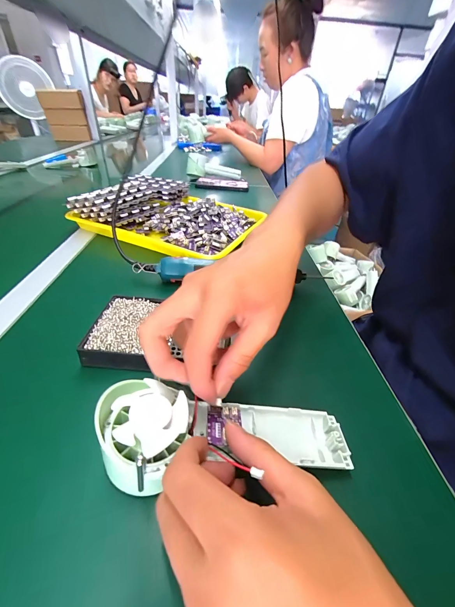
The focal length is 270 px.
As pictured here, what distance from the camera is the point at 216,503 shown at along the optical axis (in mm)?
117

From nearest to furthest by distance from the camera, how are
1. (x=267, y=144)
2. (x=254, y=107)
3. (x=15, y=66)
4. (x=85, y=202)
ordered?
(x=85, y=202), (x=267, y=144), (x=15, y=66), (x=254, y=107)

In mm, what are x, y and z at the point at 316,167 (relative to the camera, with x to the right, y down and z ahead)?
(116, -177, 350)

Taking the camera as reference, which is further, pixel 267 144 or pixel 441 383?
pixel 267 144

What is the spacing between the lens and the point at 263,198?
0.892 meters

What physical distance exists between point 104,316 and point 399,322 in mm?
362

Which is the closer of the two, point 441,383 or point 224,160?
point 441,383

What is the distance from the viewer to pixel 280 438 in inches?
8.12

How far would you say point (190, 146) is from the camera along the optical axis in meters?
1.337

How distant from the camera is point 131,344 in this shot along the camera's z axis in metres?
0.262

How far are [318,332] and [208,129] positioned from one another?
1.103 metres

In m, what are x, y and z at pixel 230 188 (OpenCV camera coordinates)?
(0.008, -0.344, 0.804)

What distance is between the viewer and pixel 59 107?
129.5cm

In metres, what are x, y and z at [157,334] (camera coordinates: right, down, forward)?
(-0.048, 0.021, 0.182)

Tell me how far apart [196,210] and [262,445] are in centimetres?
43.8

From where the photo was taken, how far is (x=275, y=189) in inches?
44.99

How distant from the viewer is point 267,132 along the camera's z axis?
3.565 ft

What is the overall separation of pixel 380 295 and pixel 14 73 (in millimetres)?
2321

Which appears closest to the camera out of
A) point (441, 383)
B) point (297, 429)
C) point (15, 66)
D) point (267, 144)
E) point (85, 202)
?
point (297, 429)

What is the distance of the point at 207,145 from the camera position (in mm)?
1348

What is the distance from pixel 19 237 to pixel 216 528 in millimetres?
750

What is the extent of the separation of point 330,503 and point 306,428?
0.260 feet

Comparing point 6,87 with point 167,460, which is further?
point 6,87
